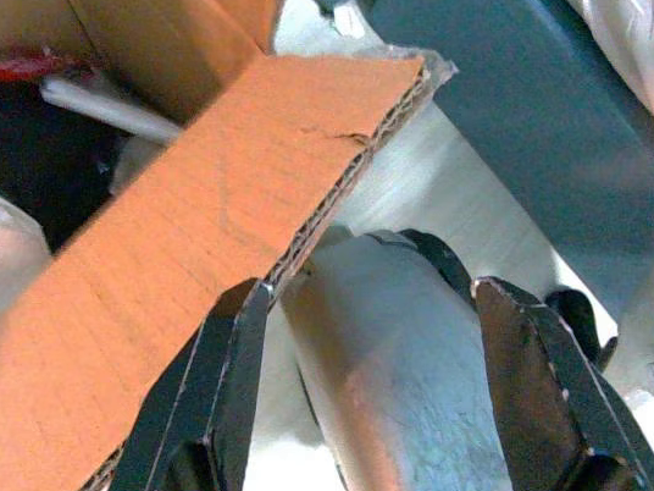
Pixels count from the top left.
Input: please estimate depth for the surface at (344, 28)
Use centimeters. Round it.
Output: The depth of the surface at (344, 28) is 62cm.
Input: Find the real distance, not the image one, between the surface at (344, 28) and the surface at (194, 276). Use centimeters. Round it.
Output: The distance separating the surface at (344, 28) and the surface at (194, 276) is roughly 55cm.
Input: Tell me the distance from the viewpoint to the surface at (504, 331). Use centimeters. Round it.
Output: The distance between the lens and the surface at (504, 331) is 10cm.
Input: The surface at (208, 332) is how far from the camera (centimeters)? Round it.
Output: In this image, the depth of the surface at (208, 332) is roughly 8cm.
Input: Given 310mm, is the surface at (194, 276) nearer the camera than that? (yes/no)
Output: yes
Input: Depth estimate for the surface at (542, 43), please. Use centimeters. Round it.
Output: The surface at (542, 43) lies at roughly 43cm from the camera.
